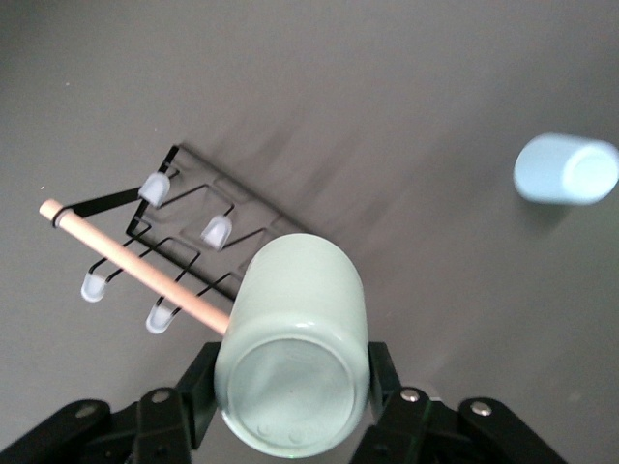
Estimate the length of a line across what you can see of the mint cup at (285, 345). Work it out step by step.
Physical span ≈ 5.1 cm
Edges: (221, 345), (367, 345)
Span in the image = 367 - 221 = 146 px
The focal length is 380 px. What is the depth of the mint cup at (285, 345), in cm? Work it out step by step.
Depth = focal length × physical span / span in the image = 380 × 5.1 / 146 = 13.3 cm
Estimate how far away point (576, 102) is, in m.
0.43
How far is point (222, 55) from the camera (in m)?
0.42
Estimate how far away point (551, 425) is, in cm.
53.0
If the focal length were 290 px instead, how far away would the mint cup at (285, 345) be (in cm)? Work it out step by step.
Depth = focal length × physical span / span in the image = 290 × 5.1 / 146 = 10.1 cm
